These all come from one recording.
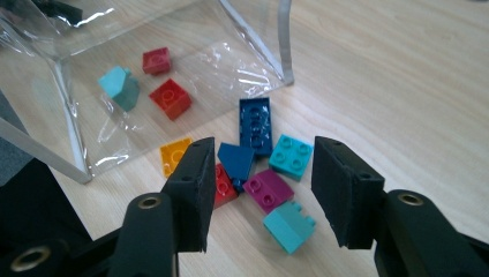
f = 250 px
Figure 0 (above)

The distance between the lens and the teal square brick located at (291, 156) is 222mm.
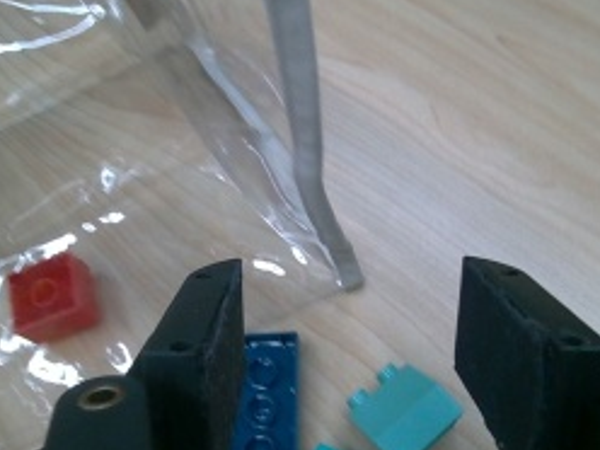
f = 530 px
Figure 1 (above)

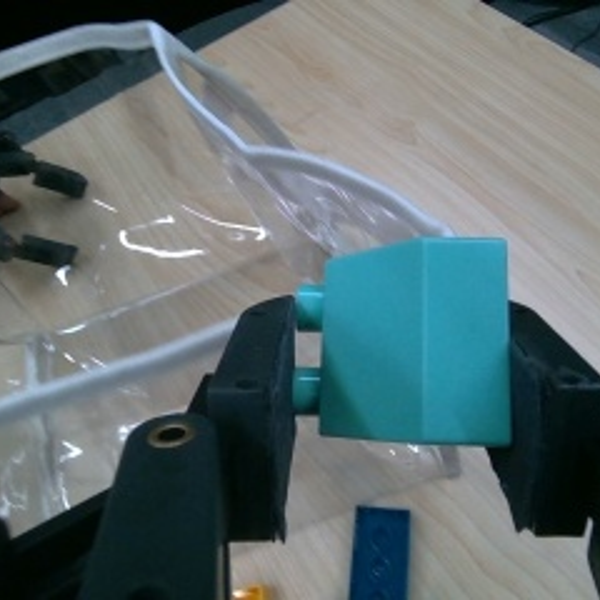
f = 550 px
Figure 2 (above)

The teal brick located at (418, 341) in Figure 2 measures 32mm across.
